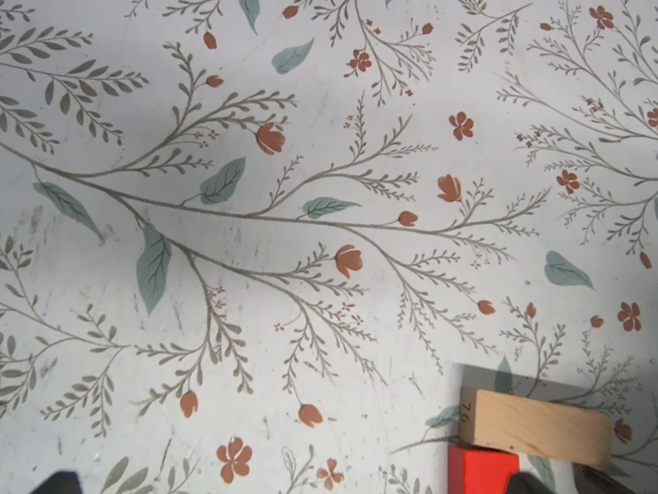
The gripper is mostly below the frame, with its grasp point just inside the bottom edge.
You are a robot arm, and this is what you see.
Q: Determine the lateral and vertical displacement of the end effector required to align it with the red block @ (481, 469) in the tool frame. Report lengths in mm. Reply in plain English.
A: It's 89 mm to the right and 93 mm down in the gripper's frame.
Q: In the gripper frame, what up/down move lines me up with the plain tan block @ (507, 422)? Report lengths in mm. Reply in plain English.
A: It's 82 mm down.
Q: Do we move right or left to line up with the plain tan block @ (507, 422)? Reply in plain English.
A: The answer is right.
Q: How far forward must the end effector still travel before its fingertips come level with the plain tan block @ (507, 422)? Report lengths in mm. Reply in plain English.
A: About 92 mm, forward only.
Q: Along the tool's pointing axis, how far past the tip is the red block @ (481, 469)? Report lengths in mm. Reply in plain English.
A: Roughly 76 mm ahead of the tips.
